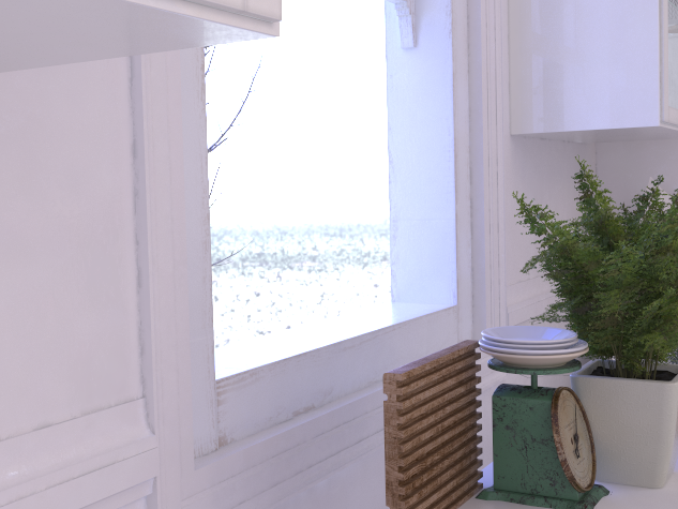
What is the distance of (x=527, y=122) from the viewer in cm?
258

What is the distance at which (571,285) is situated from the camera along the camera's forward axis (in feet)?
4.96

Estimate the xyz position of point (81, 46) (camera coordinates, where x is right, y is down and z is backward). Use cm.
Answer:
(-24, -19, -86)

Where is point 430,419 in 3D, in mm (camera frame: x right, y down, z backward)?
(126, 230, -1332)

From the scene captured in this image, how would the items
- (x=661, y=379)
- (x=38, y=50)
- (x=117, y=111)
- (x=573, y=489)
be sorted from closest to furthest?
(x=38, y=50)
(x=117, y=111)
(x=573, y=489)
(x=661, y=379)

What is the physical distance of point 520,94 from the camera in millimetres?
2583

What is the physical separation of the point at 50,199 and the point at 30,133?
0.27 ft

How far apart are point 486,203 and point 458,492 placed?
3.76ft

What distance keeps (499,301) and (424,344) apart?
0.40 metres

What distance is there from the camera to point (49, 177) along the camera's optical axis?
3.67ft

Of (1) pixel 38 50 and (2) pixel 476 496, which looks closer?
(1) pixel 38 50

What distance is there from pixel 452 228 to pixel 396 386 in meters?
1.15

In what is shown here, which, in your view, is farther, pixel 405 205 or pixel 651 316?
pixel 405 205

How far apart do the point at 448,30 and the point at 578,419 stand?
1166 mm

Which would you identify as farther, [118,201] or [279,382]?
[279,382]

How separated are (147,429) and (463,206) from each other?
1322 mm

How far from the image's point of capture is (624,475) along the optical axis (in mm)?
1522

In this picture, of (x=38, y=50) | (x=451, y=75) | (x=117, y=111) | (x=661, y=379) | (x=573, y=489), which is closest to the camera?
(x=38, y=50)

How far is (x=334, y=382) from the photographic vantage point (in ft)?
5.98

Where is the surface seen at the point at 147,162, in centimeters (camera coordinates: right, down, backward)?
(-25, -12, -125)

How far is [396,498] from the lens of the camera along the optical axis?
4.16 ft

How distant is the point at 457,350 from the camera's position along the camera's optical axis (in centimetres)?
142

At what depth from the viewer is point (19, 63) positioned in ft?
3.13
